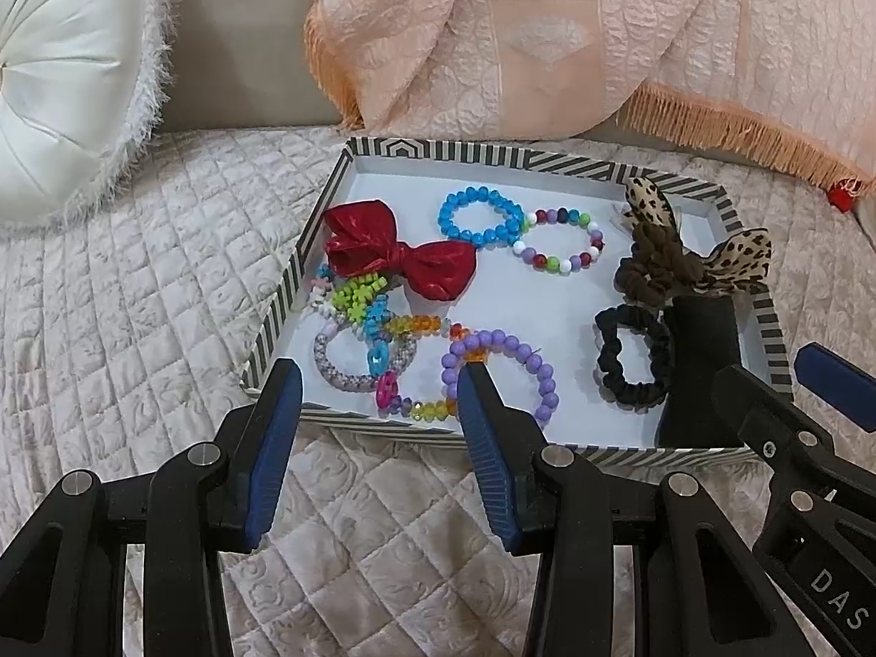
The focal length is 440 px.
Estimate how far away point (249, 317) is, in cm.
29.3
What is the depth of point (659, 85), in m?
0.314
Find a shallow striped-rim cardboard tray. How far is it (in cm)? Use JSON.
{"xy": [526, 158], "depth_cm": 32.5}
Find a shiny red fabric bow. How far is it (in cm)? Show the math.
Pixel: (401, 249)
Edges: (329, 231), (474, 268)
Apparent size = √((474 - 329)² + (268 - 231)²) = 150 px
Physical size ≈ 10.3 cm
Depth = focal length × physical size / apparent size = 440 × 10.3 / 150 = 30.2 cm
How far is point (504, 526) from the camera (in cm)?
6.8
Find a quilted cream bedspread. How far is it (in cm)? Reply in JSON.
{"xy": [98, 302], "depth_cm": 31.4}
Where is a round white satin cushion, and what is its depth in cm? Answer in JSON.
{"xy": [41, 81], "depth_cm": 30.0}
